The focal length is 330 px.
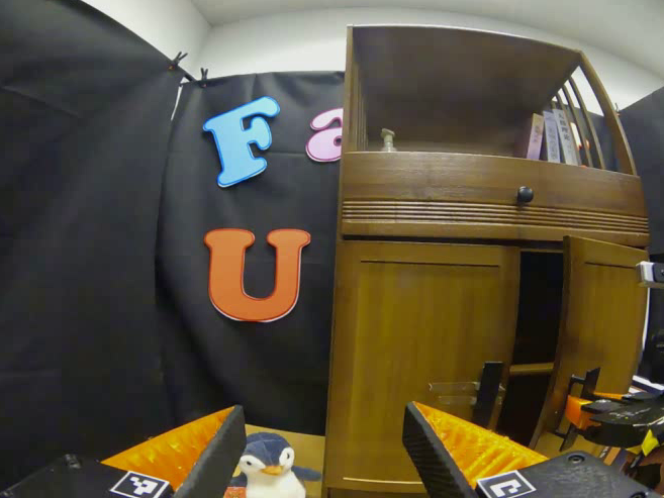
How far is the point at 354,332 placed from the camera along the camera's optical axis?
439 mm

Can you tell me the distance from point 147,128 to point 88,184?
0.285 metres

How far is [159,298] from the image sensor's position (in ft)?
2.754

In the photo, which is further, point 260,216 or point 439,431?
point 260,216

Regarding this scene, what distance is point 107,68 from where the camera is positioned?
582mm

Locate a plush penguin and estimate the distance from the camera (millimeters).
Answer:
(273,477), 384 millimeters

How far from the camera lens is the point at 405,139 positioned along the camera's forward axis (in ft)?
2.756

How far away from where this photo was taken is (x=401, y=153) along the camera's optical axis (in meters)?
0.463

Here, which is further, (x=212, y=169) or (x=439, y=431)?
(x=212, y=169)

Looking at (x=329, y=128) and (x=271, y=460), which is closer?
(x=271, y=460)

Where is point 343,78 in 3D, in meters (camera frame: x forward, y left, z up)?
(0.967, -0.037, 0.667)

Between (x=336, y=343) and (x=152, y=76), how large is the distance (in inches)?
39.45

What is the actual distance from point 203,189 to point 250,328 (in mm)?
486

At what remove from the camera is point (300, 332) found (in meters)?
0.845

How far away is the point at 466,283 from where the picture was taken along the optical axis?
423mm

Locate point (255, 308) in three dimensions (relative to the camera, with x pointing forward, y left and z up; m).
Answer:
(0.856, 0.212, -0.185)

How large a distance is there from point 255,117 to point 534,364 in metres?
1.022

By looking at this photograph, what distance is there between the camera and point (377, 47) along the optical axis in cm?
60.4
